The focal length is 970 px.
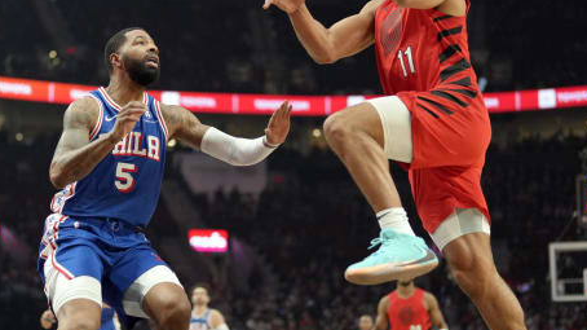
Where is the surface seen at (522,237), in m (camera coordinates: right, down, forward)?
(6.75, 2.13, 28.74)

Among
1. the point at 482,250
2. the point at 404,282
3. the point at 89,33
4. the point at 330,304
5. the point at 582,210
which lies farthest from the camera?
the point at 89,33

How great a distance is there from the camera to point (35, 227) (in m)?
29.5

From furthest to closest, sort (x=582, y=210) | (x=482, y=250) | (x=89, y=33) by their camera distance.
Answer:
(x=89, y=33), (x=582, y=210), (x=482, y=250)

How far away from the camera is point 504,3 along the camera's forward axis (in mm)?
34916

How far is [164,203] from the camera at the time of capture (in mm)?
33031

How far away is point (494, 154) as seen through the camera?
32.8 meters

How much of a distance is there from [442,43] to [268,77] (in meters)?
29.2

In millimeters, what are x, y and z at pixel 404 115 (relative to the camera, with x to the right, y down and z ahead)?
(574, -255, 5071)

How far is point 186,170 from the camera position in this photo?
115ft

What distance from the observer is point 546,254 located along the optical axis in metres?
27.2

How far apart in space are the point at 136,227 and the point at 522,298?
71.2ft

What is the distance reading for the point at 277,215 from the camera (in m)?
32.5

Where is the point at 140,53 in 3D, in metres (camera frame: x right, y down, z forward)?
(-0.99, -0.72, 6.25)

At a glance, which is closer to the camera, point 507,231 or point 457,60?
point 457,60

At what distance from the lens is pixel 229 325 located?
86.8 ft

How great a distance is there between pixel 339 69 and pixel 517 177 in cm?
780

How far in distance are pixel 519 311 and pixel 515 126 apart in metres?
30.5

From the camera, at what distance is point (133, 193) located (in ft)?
19.9

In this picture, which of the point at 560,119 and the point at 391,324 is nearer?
the point at 391,324

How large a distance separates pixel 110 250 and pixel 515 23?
99.0ft

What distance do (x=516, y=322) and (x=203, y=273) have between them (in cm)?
2717

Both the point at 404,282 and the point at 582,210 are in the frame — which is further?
the point at 582,210
